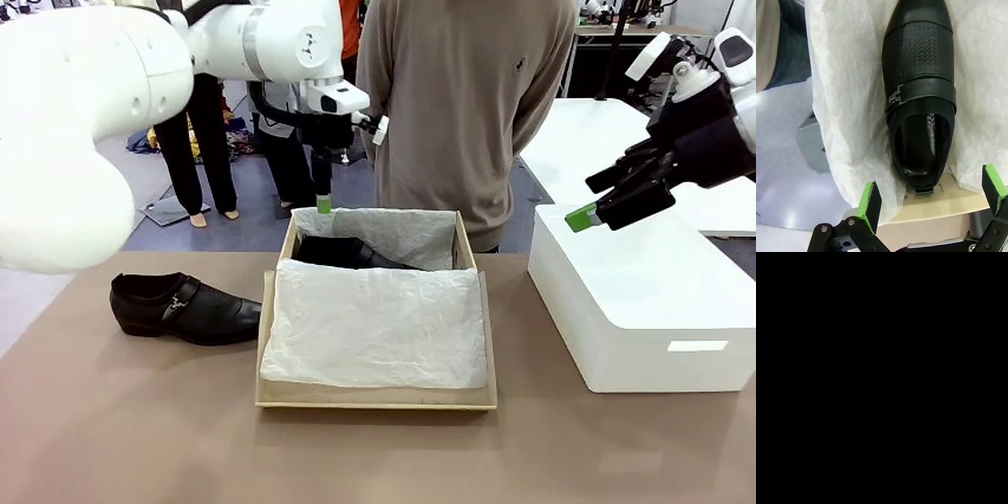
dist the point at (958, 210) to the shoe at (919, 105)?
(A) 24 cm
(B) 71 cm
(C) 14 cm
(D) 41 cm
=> C
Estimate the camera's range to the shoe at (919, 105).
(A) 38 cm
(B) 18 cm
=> B
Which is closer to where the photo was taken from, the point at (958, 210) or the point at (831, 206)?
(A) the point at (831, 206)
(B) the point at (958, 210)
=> B
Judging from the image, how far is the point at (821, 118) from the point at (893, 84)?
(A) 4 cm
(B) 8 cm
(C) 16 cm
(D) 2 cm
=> B
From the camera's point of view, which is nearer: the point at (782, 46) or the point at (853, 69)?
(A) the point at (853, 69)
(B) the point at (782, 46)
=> A
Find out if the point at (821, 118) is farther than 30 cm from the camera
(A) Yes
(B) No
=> B
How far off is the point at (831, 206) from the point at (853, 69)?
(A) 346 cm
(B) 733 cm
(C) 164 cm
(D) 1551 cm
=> C
